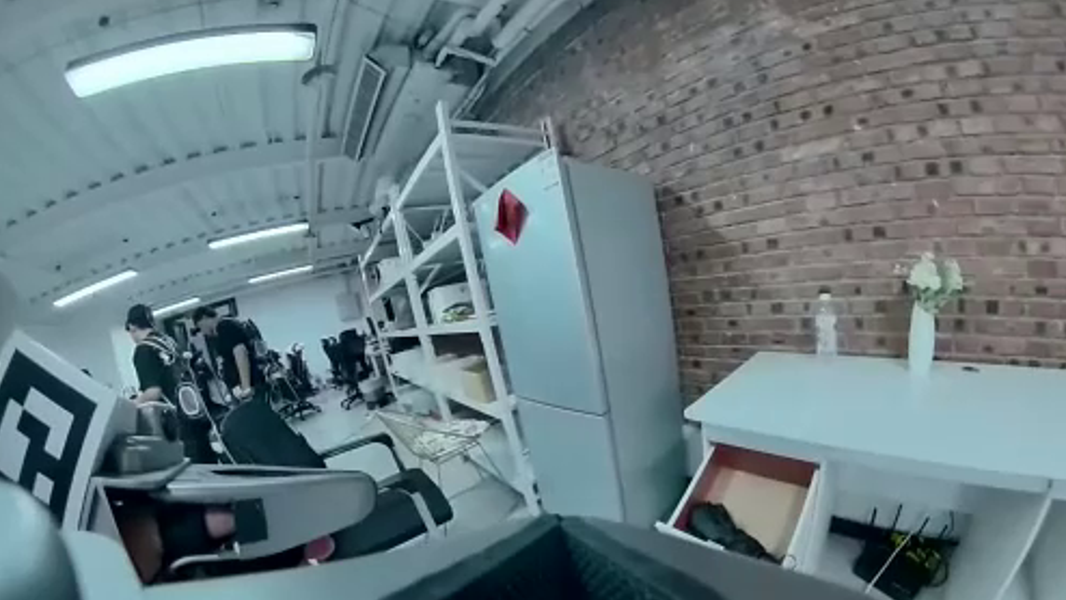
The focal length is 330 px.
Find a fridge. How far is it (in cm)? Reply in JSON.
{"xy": [575, 277], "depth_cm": 93.5}
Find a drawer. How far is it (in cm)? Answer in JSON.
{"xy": [771, 497], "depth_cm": 71.4}
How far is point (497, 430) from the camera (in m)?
1.722
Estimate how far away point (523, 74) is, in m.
1.583
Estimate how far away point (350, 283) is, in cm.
488.4
